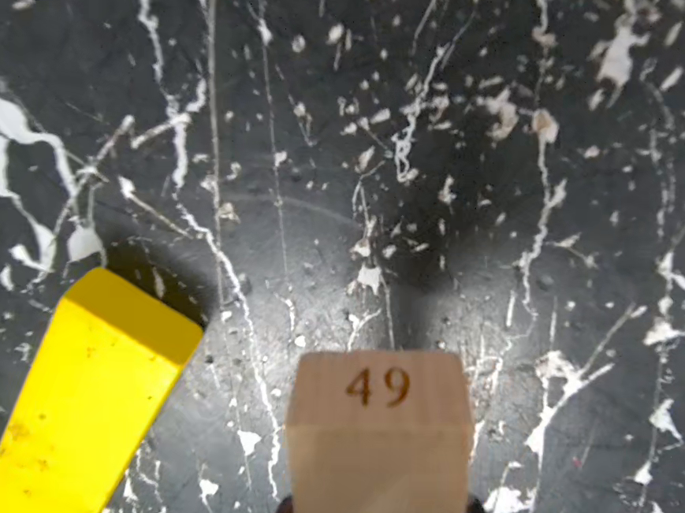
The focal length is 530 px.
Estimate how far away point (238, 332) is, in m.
0.133
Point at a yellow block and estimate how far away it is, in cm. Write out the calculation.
Position in the image: (80, 421)
Endpoints: (19, 397), (129, 460)
Size in pixels = √((129 − 19)² + (460 − 397)²) = 127 px
True size ≈ 2.9 cm
Distance = focal length × true size / size in pixels = 530 × 2.9 / 127 = 12.1 cm
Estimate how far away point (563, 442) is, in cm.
13.6
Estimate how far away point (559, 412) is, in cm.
13.3
